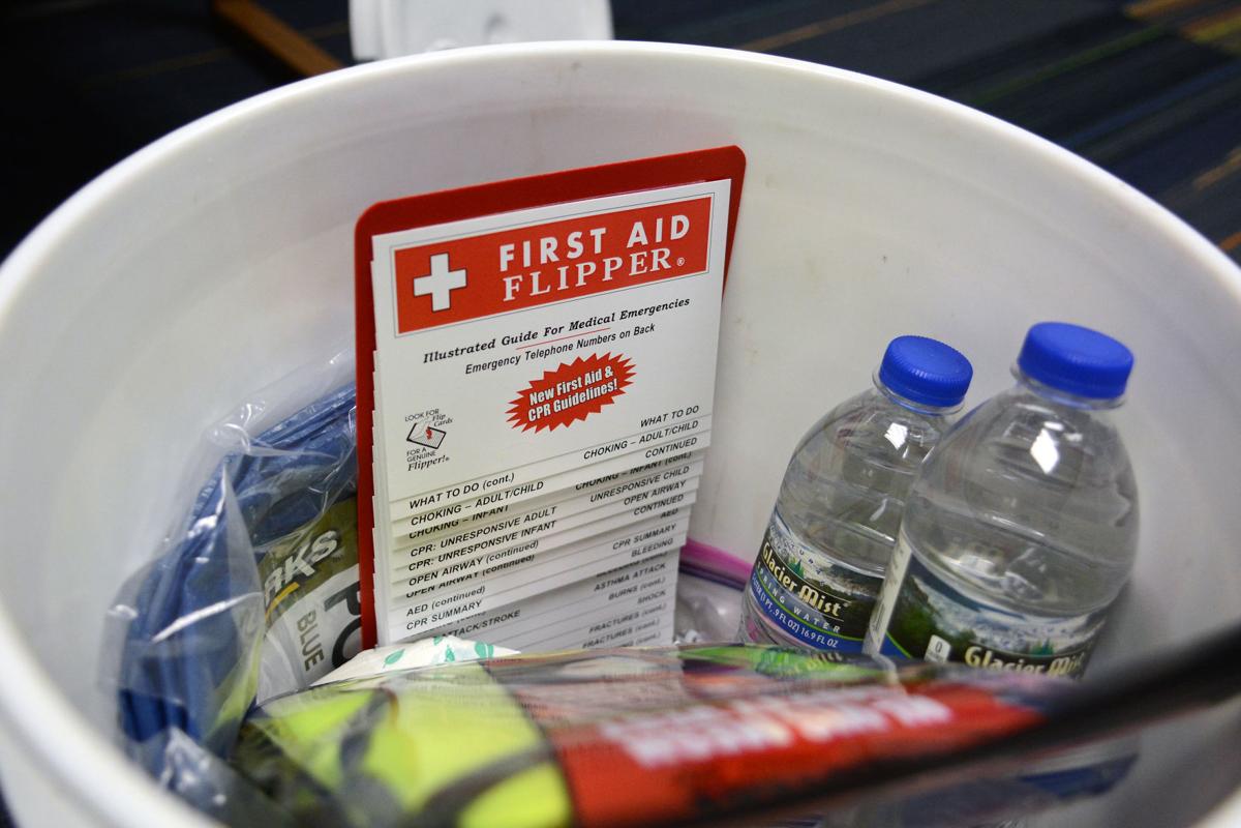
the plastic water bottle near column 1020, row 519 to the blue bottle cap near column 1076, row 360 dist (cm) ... 7.6
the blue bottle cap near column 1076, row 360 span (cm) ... 3.0
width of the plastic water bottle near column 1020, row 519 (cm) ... 6.9
